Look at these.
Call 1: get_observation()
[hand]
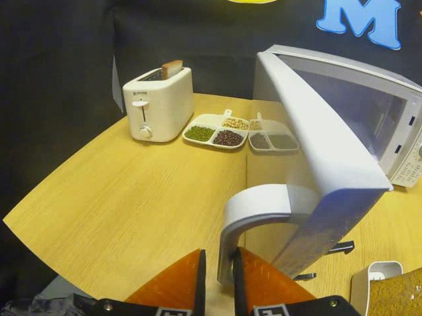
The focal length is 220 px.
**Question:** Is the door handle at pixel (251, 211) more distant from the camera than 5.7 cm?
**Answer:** yes

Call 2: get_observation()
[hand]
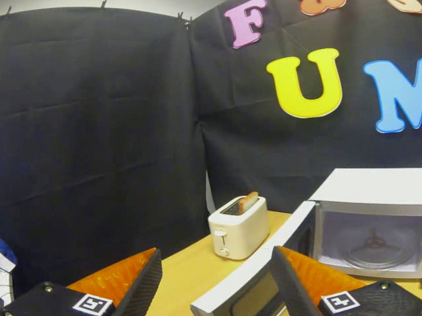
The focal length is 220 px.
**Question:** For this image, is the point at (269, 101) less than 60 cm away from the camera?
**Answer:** no

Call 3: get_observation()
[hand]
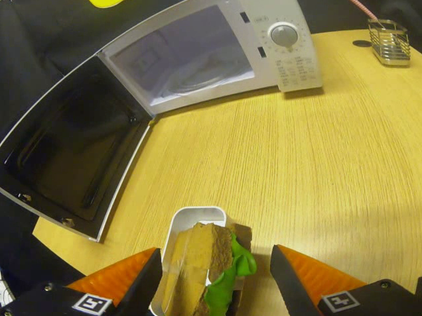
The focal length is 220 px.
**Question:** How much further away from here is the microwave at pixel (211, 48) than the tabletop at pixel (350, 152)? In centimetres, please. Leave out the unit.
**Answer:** 10.4

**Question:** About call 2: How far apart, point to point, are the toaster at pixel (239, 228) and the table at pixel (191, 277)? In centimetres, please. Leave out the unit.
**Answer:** 21.5

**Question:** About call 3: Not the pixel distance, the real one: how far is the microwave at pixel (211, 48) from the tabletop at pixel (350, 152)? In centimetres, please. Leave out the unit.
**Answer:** 30.1

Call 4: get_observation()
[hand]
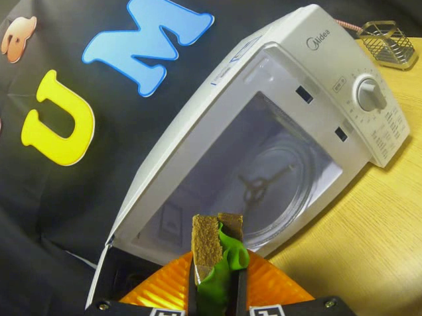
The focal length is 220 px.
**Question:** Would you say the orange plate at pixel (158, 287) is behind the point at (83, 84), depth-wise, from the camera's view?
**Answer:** no

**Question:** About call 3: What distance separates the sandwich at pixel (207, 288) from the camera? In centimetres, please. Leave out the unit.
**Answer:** 10.7

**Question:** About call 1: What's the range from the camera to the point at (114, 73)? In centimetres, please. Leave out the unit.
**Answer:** 89.4

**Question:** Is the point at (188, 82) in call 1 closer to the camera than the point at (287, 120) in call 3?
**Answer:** no

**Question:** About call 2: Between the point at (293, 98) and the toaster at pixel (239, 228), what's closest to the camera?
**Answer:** toaster at pixel (239, 228)

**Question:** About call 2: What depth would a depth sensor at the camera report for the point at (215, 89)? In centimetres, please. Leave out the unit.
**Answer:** 109.6

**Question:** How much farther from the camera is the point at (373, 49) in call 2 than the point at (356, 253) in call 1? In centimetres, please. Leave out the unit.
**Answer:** 28.2

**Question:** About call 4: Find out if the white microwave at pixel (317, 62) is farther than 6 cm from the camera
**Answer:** yes

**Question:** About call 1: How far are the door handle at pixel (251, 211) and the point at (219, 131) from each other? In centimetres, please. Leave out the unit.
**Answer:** 45.7

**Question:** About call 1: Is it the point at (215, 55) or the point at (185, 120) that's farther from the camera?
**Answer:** point at (215, 55)

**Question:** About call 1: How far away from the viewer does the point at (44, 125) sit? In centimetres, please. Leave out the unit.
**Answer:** 62.4

